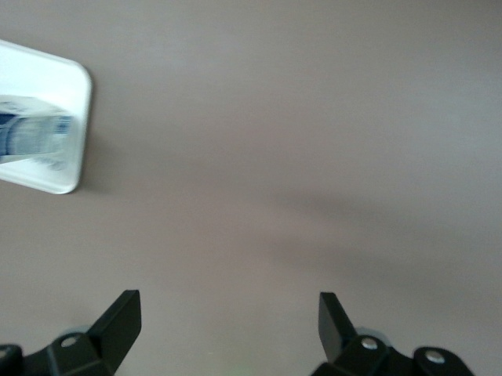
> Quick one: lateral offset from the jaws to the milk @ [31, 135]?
30.2 cm to the left.
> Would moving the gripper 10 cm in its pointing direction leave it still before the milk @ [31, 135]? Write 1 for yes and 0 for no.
1
